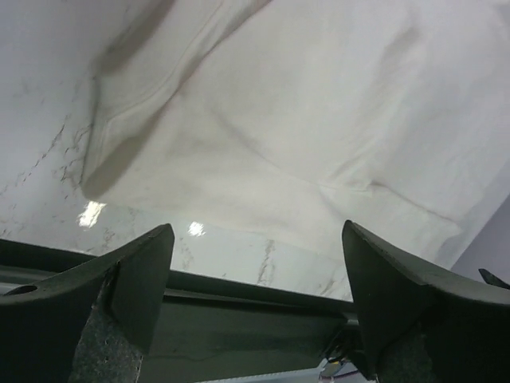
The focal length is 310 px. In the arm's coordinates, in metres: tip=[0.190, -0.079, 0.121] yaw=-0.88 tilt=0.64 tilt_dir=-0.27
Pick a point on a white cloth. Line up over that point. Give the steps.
White cloth: pixel (284, 120)
Where the gripper would land: (177, 152)
Error right in the picture ≈ 0.096 m
Error up in the picture ≈ 0.009 m
Picture right, in the arm's axes = (cos(yaw), sin(yaw)) = (cos(-0.88), sin(-0.88)) = (0.637, -0.771)
Picture up, in the arm's axes = (-sin(yaw), cos(yaw)) = (0.771, 0.637)
Move = error right × picture right + error up × picture up = 0.096 × (0.637, -0.771) + 0.009 × (0.771, 0.637) = (0.068, -0.068) m
Goal = tip + move = (0.190, -0.079) + (0.068, -0.068) = (0.258, -0.147) m
Distance to move = √(0.068² + (-0.068)²) = 0.096 m
Lined up to begin with (within 0.02 m)? 0.096 ≥ 0.02, so no
